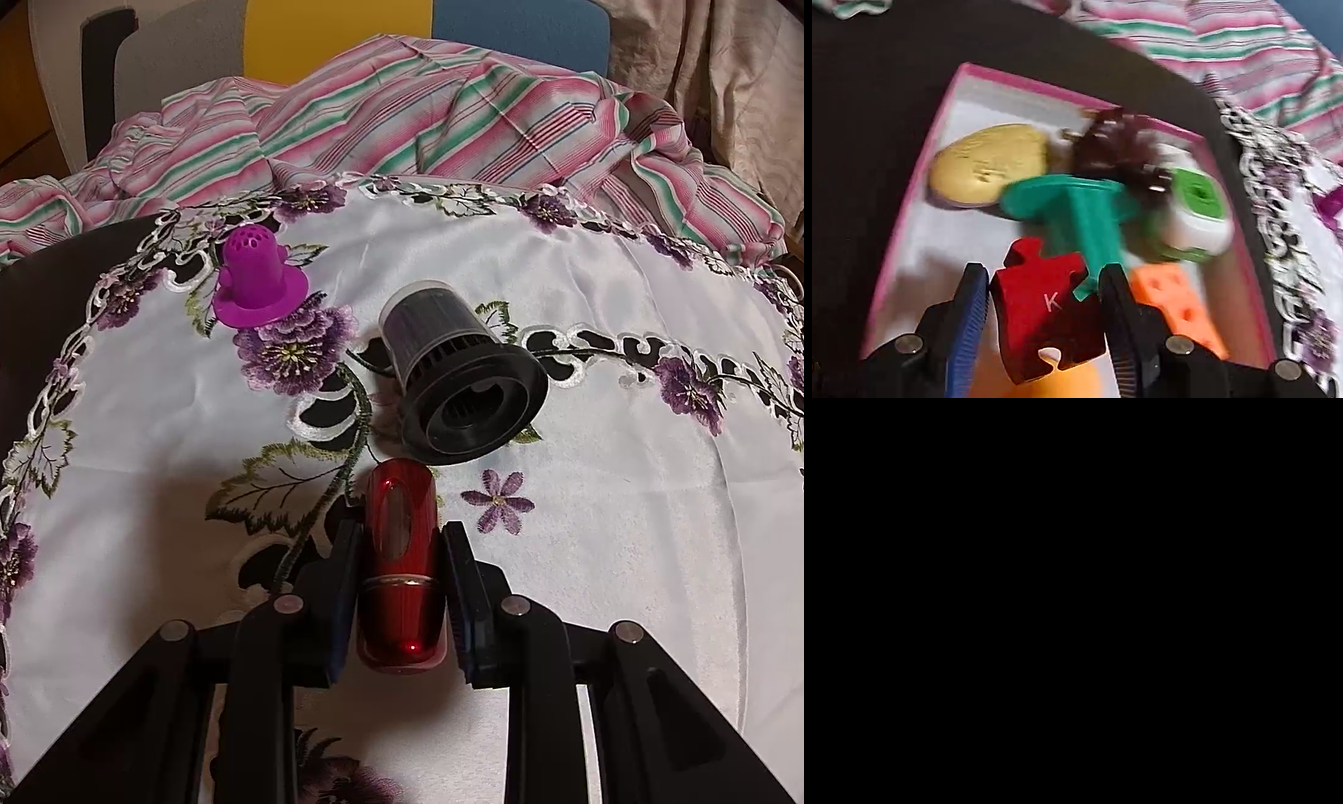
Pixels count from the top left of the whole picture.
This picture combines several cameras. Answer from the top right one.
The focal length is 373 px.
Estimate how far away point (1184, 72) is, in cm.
58.8
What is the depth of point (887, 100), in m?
0.234
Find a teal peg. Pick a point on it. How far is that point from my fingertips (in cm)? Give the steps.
Where the fingertips would meet: pixel (1041, 272), depth ≈ 13.1 cm
Teal peg: pixel (1069, 213), depth ≈ 17.4 cm
Ahead = object depth - fingertip depth = 17.4 - 13.1 = 4.3 cm
Right of the fingertips ≈ 1.3 cm
Down from the fingertips ≈ -1.7 cm
Total distance = √(ahead² + right² + down²) = √(4.3² + 1.3² + (-1.7)²) = 4.8 cm
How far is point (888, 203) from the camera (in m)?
0.185
